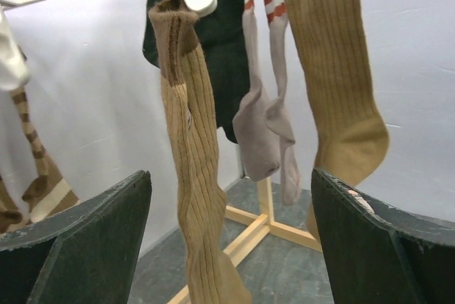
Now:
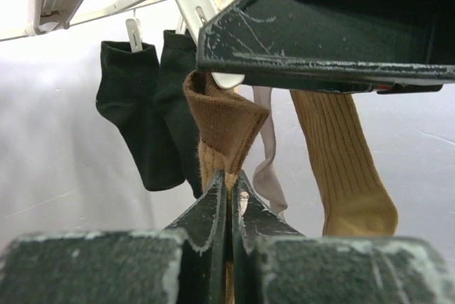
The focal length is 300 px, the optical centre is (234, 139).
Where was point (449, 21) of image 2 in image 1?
moved
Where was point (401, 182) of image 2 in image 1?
[420, 120]
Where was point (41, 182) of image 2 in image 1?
[95, 122]
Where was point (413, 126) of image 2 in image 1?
[435, 64]
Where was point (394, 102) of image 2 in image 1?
[416, 40]
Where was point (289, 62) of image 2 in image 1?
moved
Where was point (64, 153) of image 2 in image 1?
[110, 98]
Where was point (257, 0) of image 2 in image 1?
moved
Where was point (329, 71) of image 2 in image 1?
moved
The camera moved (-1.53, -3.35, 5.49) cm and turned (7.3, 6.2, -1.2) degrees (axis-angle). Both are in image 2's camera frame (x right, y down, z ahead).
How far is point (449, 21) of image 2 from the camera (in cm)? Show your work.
Match in image 1: it moved, so can't triangulate
Estimated depth ≈ 8.2 cm
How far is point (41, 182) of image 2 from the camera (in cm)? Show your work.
Match in image 1: (95, 122)
Lens distortion: small
Without the rotation = (95, 122) rotated by (-7.3, -6.2, 1.2) degrees = (53, 157)
Parallax in y = 157 - 182 = -25 px
Pixels from centre = 157 - 139 = 18 px
Depth = (focal length * move down - pixels from centre * move ahead) / parallax = (300 * (-3.35) - 18 * 5.49) / (-25) = (-1005 - 98.82) / (-25) = -1103.82 / (-25) = 44.2 cm
